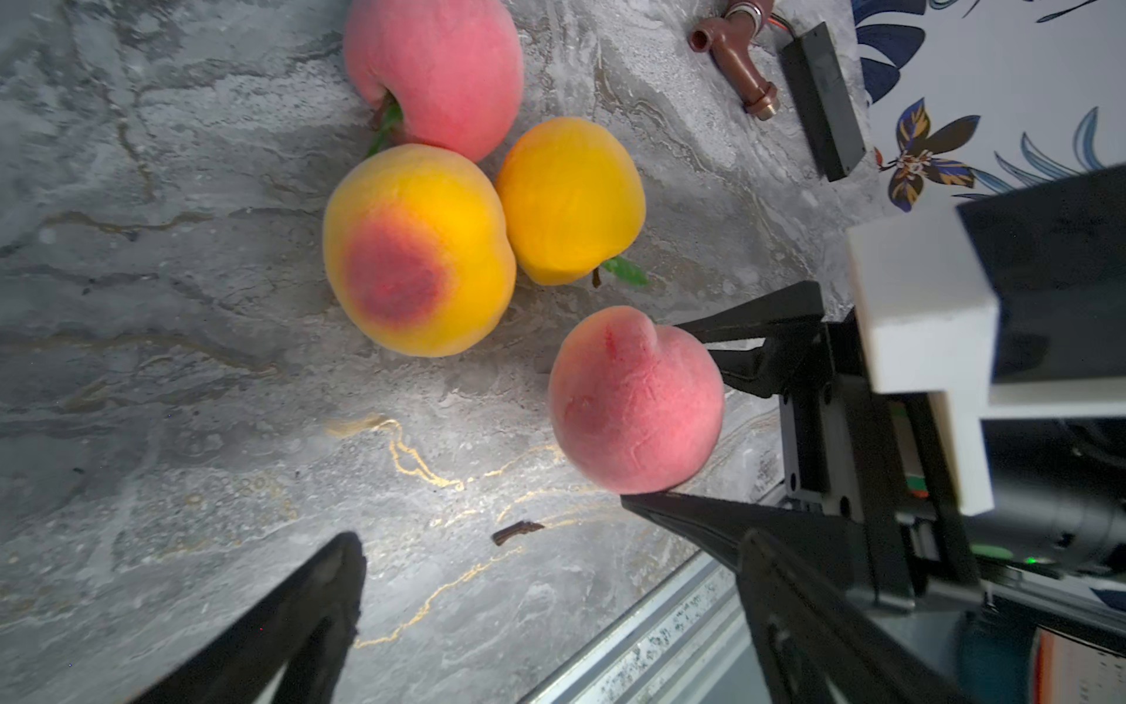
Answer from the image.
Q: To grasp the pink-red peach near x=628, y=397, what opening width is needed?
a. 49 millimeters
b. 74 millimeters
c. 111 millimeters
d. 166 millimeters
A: b
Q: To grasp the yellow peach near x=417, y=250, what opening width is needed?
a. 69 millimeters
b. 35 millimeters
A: a
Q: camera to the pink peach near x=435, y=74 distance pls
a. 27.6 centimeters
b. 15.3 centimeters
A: b
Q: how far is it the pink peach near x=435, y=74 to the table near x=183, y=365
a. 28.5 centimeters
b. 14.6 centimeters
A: b
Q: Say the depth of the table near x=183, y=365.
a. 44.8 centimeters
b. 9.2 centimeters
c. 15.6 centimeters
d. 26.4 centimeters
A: c
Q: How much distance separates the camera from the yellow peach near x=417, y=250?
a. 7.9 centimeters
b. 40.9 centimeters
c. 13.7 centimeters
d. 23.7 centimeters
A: c
